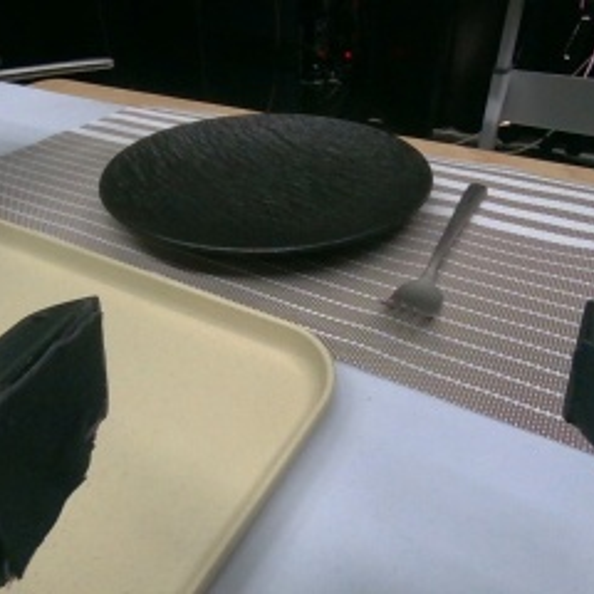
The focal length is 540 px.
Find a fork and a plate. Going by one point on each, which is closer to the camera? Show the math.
Fork: pixel (414, 300), depth ≈ 26.5 cm
Plate: pixel (266, 184), depth ≈ 35.9 cm
Compare the depths: 26.5 < 35.9
Answer: fork
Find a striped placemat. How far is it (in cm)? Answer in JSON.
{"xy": [545, 253], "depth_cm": 29.9}
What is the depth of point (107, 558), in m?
0.16
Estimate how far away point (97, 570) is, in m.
0.16
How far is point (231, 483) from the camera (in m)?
0.18
